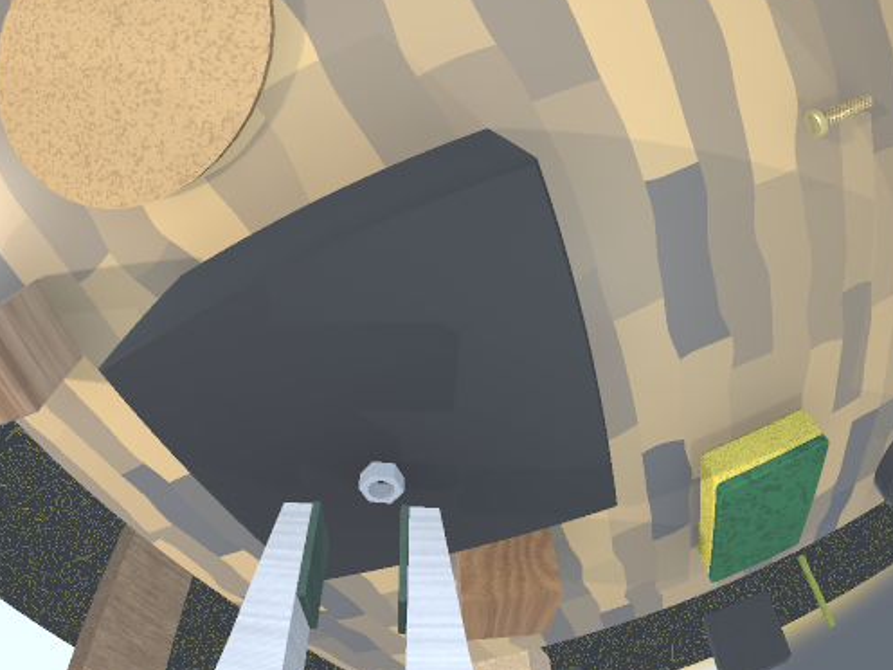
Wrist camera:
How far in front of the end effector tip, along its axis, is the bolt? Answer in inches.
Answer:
2.5
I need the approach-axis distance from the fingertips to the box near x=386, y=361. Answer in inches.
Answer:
0.6
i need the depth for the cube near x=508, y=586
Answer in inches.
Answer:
7.4
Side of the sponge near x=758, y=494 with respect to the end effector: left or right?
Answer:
right
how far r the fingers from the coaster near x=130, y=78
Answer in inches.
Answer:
5.5
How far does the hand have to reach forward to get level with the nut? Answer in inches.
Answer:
0.5
